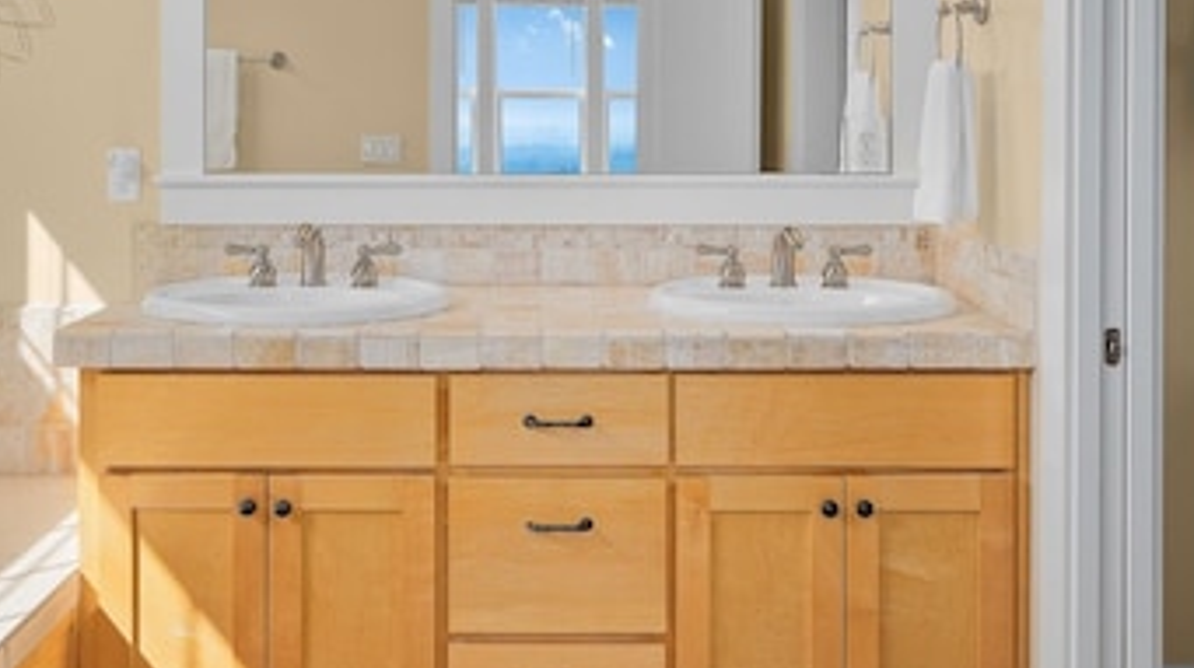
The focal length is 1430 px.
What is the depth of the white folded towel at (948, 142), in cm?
254.3
